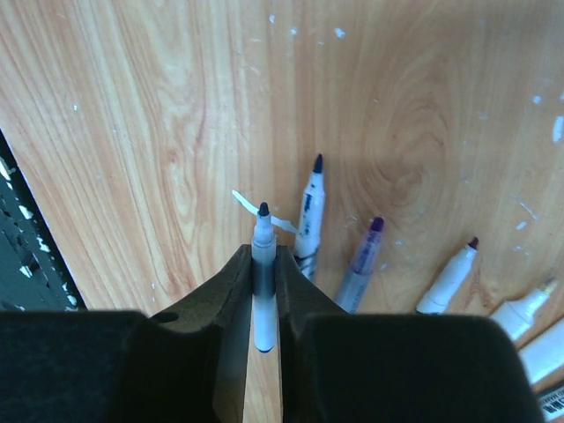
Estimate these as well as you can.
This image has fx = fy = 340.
[request] Guess how far the uncapped pen @ 263,230 is from the lens. Measure in metres. Just the number.
[reply] 0.127
[request] Is it the point at 212,304 or the point at 390,172 that's farther from the camera?
[reply] point at 390,172
[request] I want the one farther from the camera, the point at 438,207 or the point at 187,326.
[reply] point at 438,207
[request] What distance is the point at 469,135 from the camera at in metres? Just the number.
[reply] 0.117
